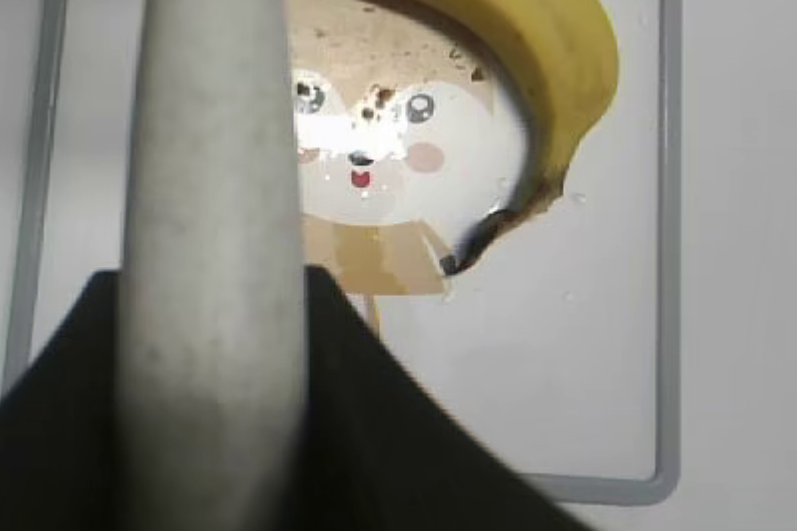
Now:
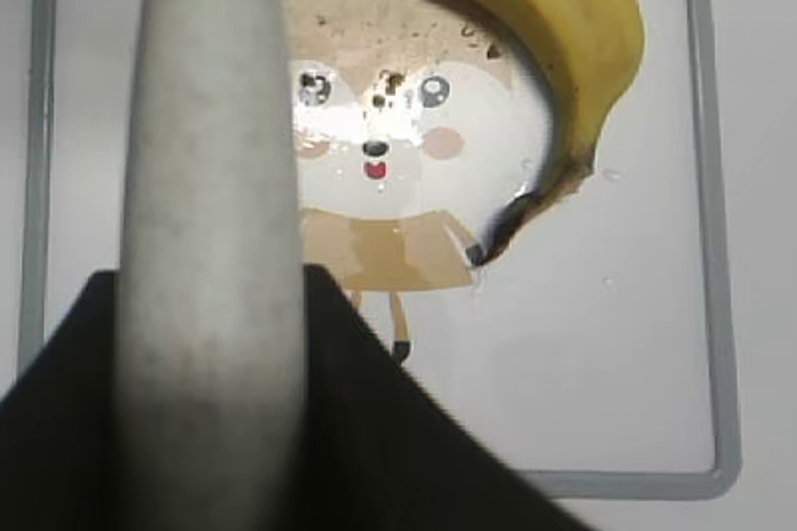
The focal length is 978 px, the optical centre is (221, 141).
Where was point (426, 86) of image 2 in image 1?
[413, 103]
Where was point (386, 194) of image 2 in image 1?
[369, 202]
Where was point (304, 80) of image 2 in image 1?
[300, 89]
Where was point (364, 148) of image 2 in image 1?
[351, 158]
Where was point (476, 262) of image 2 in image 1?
[448, 271]
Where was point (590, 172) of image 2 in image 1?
[560, 194]
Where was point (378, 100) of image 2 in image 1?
[367, 113]
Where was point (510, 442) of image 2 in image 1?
hidden
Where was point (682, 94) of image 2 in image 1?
[650, 127]
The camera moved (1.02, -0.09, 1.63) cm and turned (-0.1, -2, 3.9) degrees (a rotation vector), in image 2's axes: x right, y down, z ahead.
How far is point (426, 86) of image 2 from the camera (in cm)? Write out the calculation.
Same point in image 1: (413, 103)
Lens distortion: small
With the camera's turn undone = (413, 103) rotated by (0.1, 2, -3.9) degrees = (446, 87)
Parallax in x = 446 − 426 = 20 px
Pixels from centre = 446 − 221 = 225 px
Depth = (focal length × move right − pixels from centre × move ahead) ÷ parallax = (978 × 1.02 − 225 × 1.63) ÷ 20 = (997.56 − 366.75) ÷ 20 = 630.81 ÷ 20 = 31.5 cm
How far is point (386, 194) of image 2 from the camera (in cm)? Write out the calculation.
Same point in image 1: (369, 202)
Lens distortion: small
With the camera's turn undone = (369, 202) rotated by (0.1, 2, -3.9) degrees = (408, 189)
Parallax in x = 408 − 386 = 22 px
Pixels from centre = 408 − 221 = 187 px
Depth = (focal length × move right − pixels from centre × move ahead) ÷ parallax = (978 × 1.02 − 187 × 1.63) ÷ 22 = (997.56 − 304.81) ÷ 22 = 692.75 ÷ 22 = 31.5 cm
